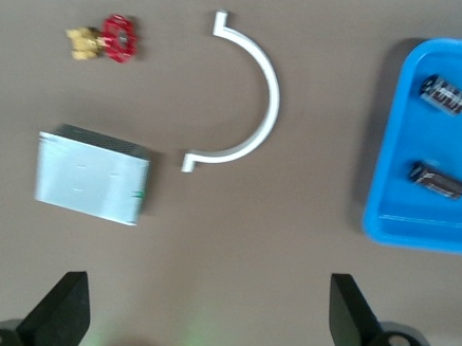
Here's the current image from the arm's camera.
In the wrist image, what vertical offset does the white curved clamp near (208, 157) have from the end effector's pointing axis in mm? Number only. Use signs: + is up. 11
How far forward of the tool tip is the perforated metal box near (91, 173), along the tool axis in mm? Number only. 341
L/R offset to the perforated metal box near (91, 173) from the tips in mm? Number only. Use signs: + is right. -167
What is the projected distance from the fingertips to the white curved clamp near (208, 157) along the approach direction in mm? Number only. 346
Operator check: the white curved clamp near (208, 157) left or right of TCP? left
